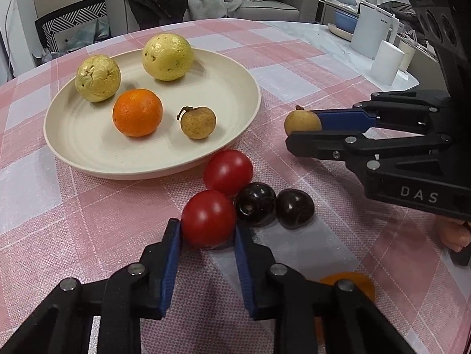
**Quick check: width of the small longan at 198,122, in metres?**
about 0.030 m

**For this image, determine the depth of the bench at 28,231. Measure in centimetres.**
about 13.3 cm

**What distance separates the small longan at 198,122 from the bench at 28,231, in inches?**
about 6.5 in

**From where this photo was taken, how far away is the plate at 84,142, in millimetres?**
about 190 mm

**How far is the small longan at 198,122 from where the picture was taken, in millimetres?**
about 178 mm

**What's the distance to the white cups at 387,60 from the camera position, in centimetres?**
about 50.0 cm

